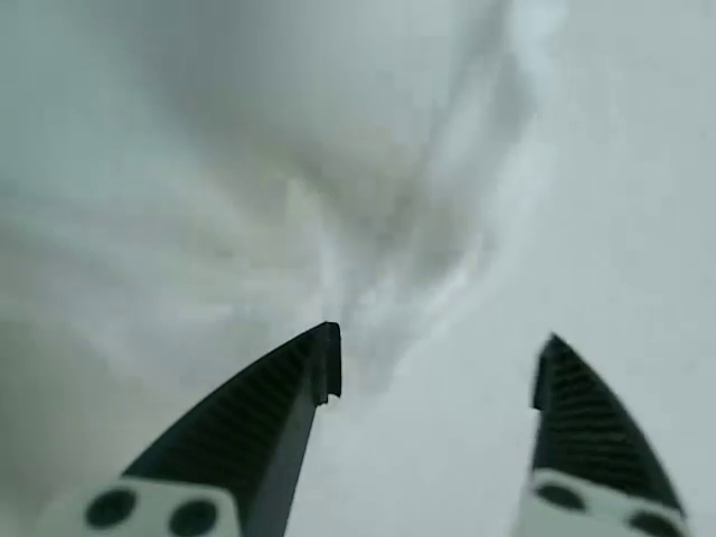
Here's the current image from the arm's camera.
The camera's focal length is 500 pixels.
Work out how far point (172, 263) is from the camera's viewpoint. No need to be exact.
16 cm
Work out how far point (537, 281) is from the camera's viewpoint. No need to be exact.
16 cm
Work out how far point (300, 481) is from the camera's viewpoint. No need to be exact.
19 cm
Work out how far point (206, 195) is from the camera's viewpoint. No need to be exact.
15 cm
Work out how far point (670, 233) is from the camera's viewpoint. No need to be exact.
16 cm
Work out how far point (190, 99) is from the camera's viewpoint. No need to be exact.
14 cm
